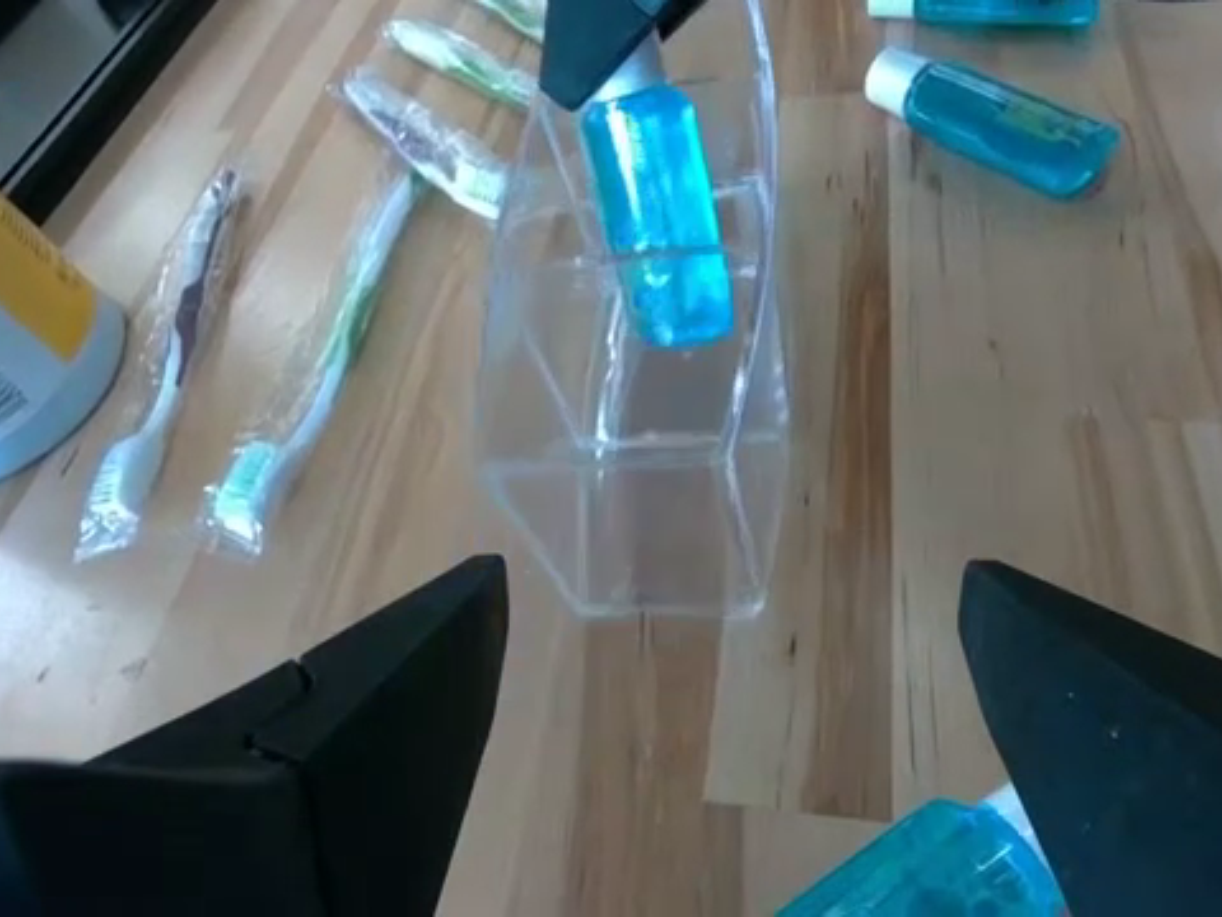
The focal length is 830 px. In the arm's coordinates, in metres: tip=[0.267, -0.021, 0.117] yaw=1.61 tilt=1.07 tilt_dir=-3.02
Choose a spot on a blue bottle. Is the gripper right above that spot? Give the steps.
Blue bottle: at (1027, 138)
Where the gripper would land: (769, 848)
Error right in the picture ≈ 0.108 m
Error up in the picture ≈ 0.213 m
Picture right, in the arm's axes = (cos(yaw), sin(yaw)) = (cos(1.61), sin(1.61)) = (-0.039, 0.999)
Picture up, in the arm's axes = (-sin(yaw), cos(yaw)) = (-0.999, -0.039)
Move = error right · picture right + error up · picture up = 0.108 · (-0.039, 0.999) + 0.213 · (-0.999, -0.039) = (-0.217, 0.100) m
Goal = tip + move = (0.267, -0.021) + (-0.217, 0.100) = (0.050, 0.079) m
Length of the move = √((-0.217)² + 0.100²) = 0.239 m
Lined up (within 0.02 m)? 0.239 ≥ 0.02, so no
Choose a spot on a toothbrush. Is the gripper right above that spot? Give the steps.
Toothbrush: at (128, 472)
Where the gripper would land: (769, 848)
Error right in the picture ≈ -0.217 m
Error up in the picture ≈ 0.132 m
Picture right, in the arm's axes = (cos(yaw), sin(yaw)) = (cos(1.61), sin(1.61)) = (-0.039, 0.999)
Picture up, in the arm's axes = (-sin(yaw), cos(yaw)) = (-0.999, -0.039)
Move = error right · picture right + error up · picture up = -0.217 · (-0.039, 0.999) + 0.132 · (-0.999, -0.039) = (-0.123, -0.222) m
Goal = tip + move = (0.267, -0.021) + (-0.123, -0.222) = (0.144, -0.243) m
Length of the move = √((-0.123)² + (-0.222)²) = 0.254 m
Lined up (within 0.02 m)? 0.254 ≥ 0.02, so no
